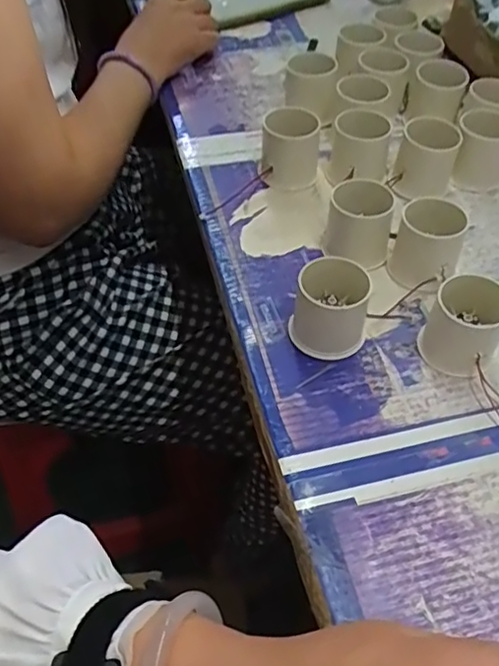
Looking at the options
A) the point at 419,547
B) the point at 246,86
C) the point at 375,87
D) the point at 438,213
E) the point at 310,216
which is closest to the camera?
the point at 419,547

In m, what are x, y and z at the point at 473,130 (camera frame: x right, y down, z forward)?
(0.203, -0.177, 0.566)

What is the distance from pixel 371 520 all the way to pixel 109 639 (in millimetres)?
170

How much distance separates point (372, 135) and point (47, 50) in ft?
0.96

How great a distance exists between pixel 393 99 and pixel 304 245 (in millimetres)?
233

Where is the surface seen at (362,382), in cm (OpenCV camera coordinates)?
(8.1, 3.7, 42.5)

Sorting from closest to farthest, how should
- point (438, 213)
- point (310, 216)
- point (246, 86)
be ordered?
point (438, 213), point (310, 216), point (246, 86)

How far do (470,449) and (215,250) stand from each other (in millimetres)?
269

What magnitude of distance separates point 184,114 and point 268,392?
0.37 meters

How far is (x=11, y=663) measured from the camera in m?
0.26

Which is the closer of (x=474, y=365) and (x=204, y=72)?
(x=474, y=365)

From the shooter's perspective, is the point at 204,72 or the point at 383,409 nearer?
the point at 383,409

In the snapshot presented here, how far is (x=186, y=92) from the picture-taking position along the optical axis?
2.309 feet

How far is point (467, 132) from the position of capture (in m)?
0.56

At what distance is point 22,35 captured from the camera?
47.1 centimetres

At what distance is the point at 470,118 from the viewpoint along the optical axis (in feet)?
1.87

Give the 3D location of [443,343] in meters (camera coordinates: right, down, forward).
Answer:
(0.140, 0.009, 0.434)

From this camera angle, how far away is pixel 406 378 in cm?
42.8

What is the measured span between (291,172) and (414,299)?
0.578ft

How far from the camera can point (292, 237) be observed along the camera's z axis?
53.2 cm

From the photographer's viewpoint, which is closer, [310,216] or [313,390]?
[313,390]

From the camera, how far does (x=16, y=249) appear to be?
590 mm

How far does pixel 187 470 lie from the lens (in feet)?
2.83
